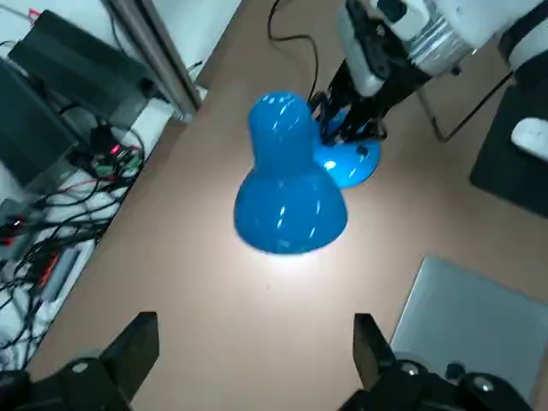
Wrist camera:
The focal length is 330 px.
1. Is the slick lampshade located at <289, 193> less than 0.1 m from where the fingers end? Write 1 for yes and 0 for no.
0
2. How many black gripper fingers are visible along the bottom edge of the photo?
Two black gripper fingers are visible along the bottom edge.
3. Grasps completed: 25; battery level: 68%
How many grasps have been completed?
A total of 25 grasps have been completed.
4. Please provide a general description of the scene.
A glossy blue lamp stands on a light brown table, and part of a white and black robot arm is beside it. A flat grey object lies at the lower right, and a white mouse rests on a dark mat at the upper right. Black boxes and a tangle of cables occupy the area on the left.
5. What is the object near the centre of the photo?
It is a glossy blue desk lamp with a bell-shaped shade.
